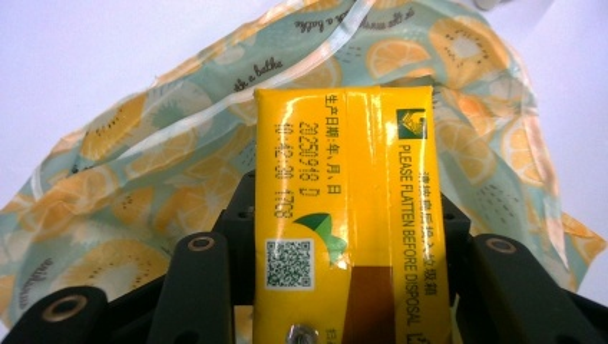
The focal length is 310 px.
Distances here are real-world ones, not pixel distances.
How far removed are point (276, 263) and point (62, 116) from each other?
0.697 feet

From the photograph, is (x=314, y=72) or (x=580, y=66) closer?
(x=314, y=72)

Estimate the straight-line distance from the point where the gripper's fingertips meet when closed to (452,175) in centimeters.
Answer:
6.6

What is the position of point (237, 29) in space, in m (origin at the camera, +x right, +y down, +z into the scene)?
(-0.043, -0.092, 0.201)

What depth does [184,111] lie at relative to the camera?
0.466ft

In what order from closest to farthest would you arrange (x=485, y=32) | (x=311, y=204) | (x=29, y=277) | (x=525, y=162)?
(x=311, y=204) → (x=29, y=277) → (x=485, y=32) → (x=525, y=162)

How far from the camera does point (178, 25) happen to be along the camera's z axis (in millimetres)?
215

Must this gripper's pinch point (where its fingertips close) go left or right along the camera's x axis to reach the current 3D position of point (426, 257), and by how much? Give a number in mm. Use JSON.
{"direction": "right", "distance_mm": 18}

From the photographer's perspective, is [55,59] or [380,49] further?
[55,59]

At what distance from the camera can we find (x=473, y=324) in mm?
69

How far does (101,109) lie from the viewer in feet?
0.67

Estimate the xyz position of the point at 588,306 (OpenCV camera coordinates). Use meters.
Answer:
(0.057, 0.027, 0.062)

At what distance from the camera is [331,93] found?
7.7cm

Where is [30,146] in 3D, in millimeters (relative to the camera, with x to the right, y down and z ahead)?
(-179, -17, 202)

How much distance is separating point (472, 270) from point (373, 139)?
37mm

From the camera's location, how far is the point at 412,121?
0.249ft

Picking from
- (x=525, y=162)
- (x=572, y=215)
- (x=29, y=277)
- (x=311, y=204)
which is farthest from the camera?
(x=572, y=215)

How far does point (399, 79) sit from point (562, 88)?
0.15 metres

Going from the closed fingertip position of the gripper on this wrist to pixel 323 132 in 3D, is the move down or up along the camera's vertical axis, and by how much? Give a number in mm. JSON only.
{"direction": "up", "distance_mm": 17}

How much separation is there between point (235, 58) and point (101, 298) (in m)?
0.11

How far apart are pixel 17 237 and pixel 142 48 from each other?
13.9 centimetres

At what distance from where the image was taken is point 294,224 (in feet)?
0.23

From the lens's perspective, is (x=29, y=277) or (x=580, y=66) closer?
(x=29, y=277)

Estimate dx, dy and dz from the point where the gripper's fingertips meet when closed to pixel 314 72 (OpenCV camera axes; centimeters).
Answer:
(-0.5, -5.3, 2.7)

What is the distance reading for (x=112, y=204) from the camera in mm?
162

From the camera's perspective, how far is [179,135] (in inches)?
5.37

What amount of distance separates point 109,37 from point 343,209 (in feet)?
0.74
